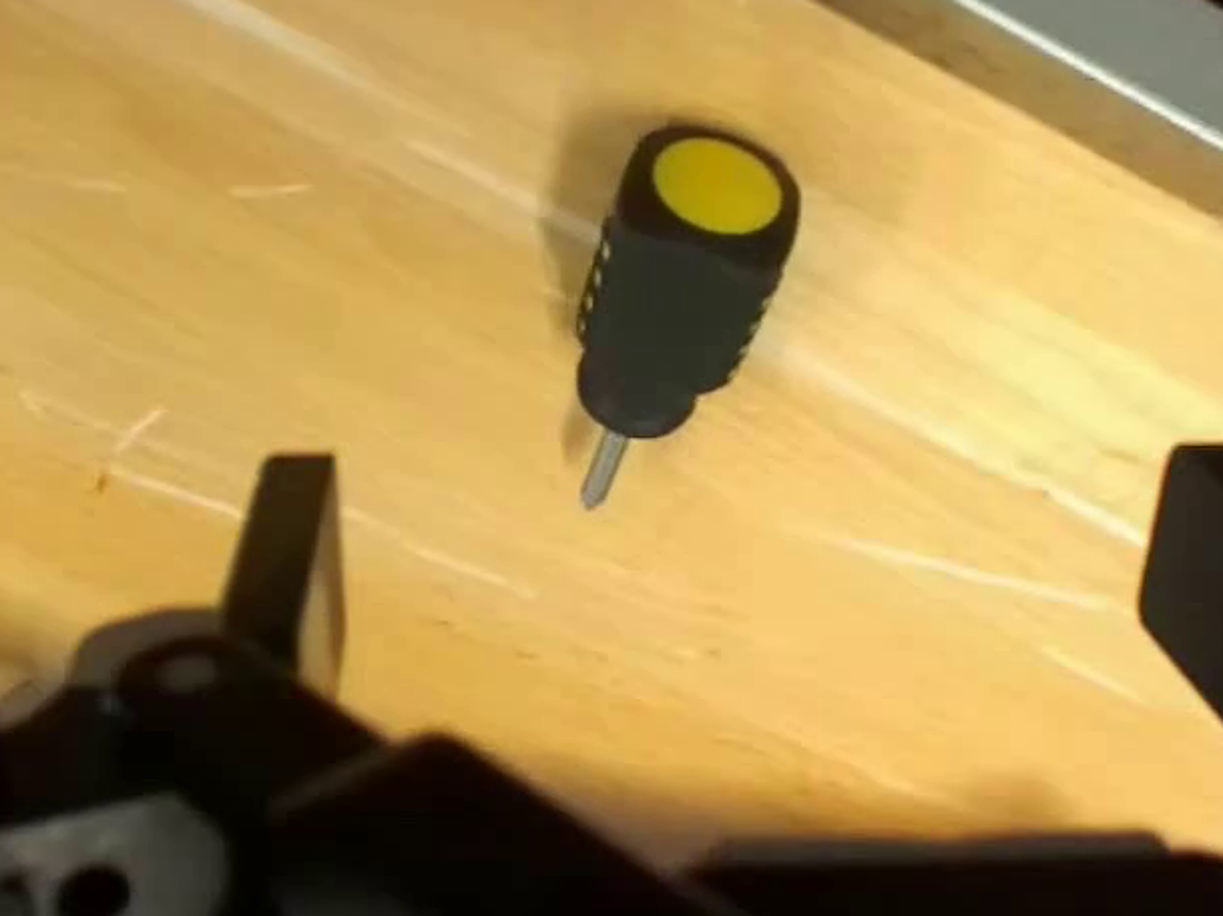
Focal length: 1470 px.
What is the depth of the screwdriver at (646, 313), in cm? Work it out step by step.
Real span: about 2.9 cm
Opposite edges: (582, 290), (746, 350)
Apparent span = sqrt((746 - 582)^2 + (350 - 290)^2) = 175 px
Depth = focal length * real span / apparent span = 1470 * 2.9 / 175 = 24.4 cm
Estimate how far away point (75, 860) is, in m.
0.103
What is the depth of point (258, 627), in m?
0.124
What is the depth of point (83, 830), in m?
0.103
